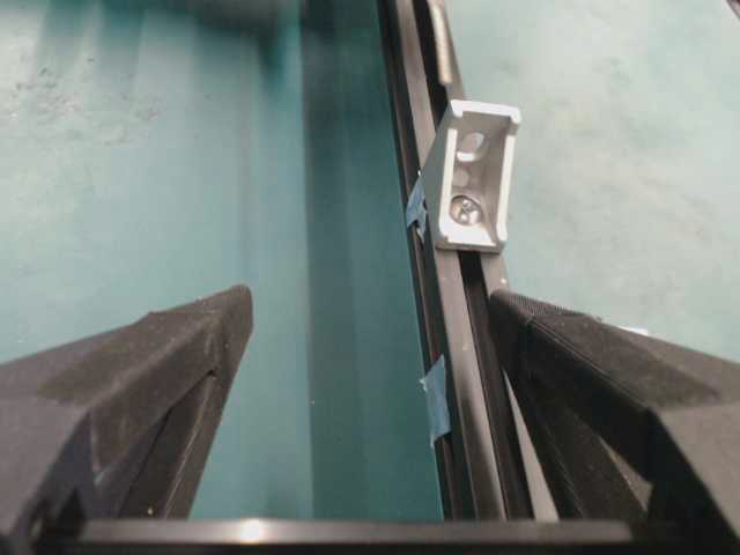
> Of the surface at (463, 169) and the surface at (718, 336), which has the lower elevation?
the surface at (718, 336)
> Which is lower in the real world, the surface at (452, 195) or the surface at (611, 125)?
the surface at (611, 125)
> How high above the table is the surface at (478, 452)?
3.5 cm
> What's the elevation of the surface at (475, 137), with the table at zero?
5.4 cm
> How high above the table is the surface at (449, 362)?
3.6 cm
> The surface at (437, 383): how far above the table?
2.7 cm
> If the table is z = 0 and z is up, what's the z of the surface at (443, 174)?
4.9 cm
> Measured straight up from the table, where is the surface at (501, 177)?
5.0 cm
